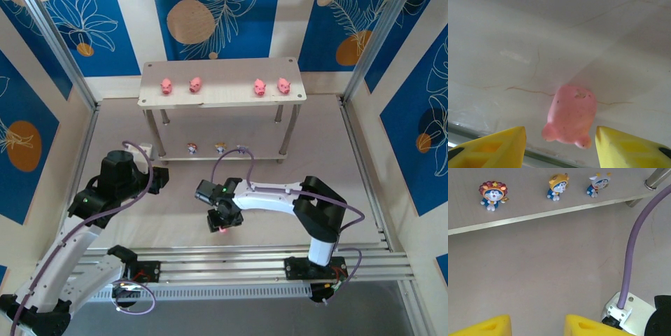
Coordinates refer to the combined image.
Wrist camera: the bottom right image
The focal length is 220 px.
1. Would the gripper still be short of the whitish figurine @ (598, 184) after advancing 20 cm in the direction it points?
Yep.
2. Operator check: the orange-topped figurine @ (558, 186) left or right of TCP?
The answer is right.
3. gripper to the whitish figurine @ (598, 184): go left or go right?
Right for the whitish figurine @ (598, 184).
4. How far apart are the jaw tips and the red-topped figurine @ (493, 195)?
About 9.3 in.
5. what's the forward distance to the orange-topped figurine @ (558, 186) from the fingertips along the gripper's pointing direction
Something like 10.9 in.
